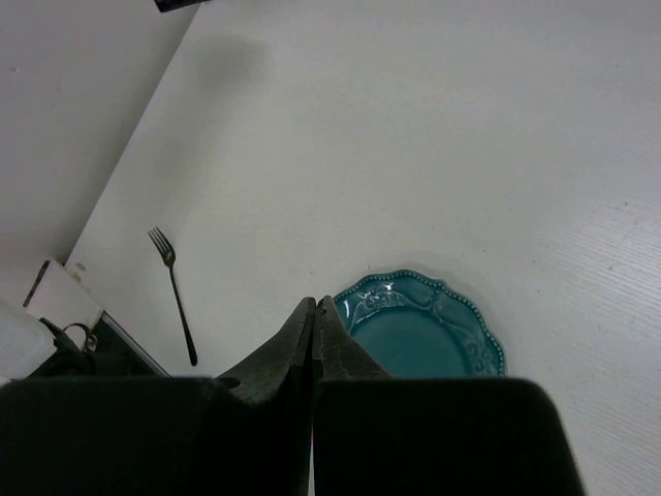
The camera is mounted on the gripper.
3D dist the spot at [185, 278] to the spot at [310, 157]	244 mm
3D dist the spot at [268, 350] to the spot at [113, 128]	763 mm
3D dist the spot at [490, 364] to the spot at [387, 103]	311 mm
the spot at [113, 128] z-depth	715 mm
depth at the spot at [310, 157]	520 mm
